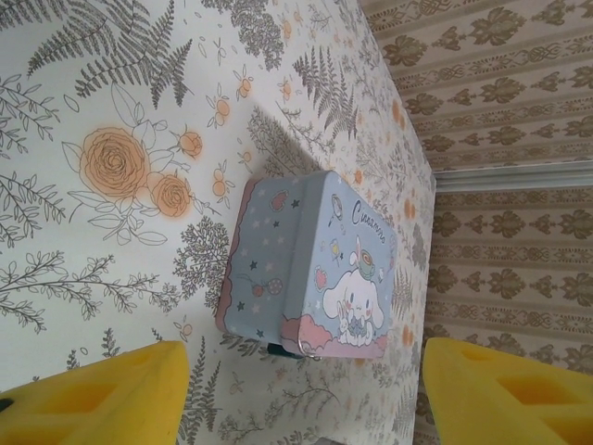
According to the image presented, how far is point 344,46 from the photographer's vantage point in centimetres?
45.3

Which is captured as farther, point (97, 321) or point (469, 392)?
point (97, 321)

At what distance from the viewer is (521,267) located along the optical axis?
0.786 meters

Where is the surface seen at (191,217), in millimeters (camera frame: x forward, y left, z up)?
(246, 74, 4)

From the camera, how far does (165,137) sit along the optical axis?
22.9 cm

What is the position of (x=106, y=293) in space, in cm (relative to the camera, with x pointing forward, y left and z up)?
(19.6, 10.6, -3.8)

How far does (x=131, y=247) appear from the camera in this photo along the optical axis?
0.684ft

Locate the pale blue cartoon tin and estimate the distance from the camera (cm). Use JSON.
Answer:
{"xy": [315, 269], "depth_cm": 23.9}

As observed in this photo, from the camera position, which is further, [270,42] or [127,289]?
[270,42]

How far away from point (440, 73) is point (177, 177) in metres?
0.563

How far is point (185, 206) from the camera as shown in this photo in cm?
24.2

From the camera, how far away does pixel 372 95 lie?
21.05 inches

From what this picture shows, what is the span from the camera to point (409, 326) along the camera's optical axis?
2.283 feet

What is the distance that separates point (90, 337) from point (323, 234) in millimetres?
150

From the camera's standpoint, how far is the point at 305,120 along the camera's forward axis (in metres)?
0.373

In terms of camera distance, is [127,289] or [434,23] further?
[434,23]

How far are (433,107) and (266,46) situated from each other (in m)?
0.499

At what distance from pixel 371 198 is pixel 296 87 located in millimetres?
223

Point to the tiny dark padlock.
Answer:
[283, 350]
